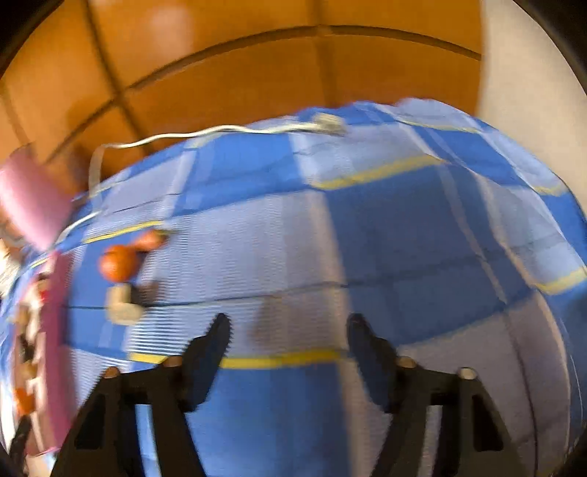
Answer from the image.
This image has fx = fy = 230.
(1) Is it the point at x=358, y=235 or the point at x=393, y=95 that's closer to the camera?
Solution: the point at x=358, y=235
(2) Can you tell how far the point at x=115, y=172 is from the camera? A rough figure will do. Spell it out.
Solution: fifteen inches
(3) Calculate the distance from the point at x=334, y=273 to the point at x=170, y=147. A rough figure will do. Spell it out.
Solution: fifteen inches
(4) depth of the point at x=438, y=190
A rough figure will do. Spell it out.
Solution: seven inches
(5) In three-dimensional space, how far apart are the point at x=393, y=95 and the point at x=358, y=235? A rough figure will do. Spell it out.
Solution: fourteen inches
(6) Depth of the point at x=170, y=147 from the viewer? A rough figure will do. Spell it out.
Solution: fourteen inches
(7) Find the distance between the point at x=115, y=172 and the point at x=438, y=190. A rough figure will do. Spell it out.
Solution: twenty-four inches
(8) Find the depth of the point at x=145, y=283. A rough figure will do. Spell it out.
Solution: seven inches
